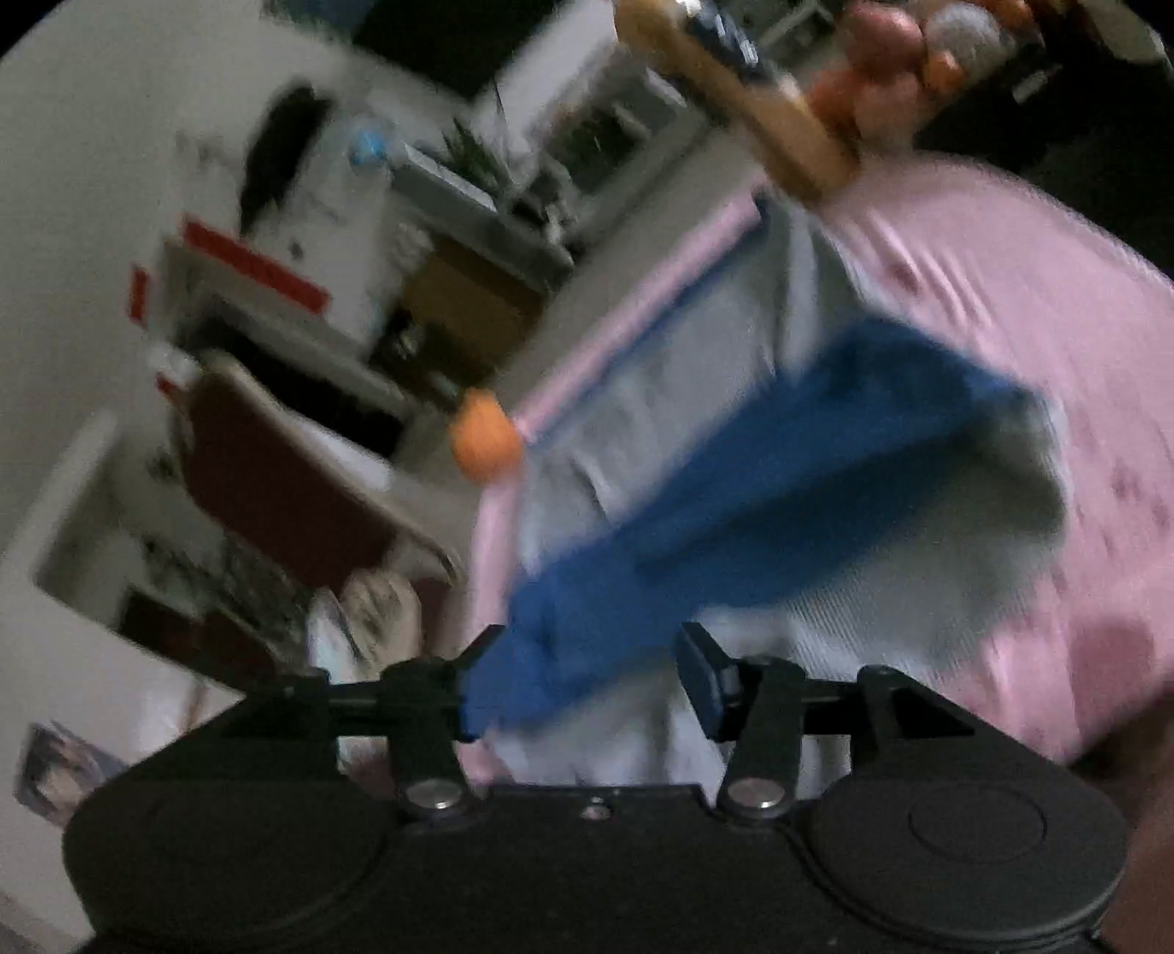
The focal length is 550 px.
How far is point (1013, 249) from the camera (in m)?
0.243
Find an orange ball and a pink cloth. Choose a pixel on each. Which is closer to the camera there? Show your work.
Orange ball: pixel (486, 442), depth ≈ 70.8 cm
Pink cloth: pixel (992, 266), depth ≈ 25.5 cm
Depths: 25.5 < 70.8
Closer to the camera: pink cloth
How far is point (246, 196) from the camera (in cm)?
190.8
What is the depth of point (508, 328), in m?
2.422
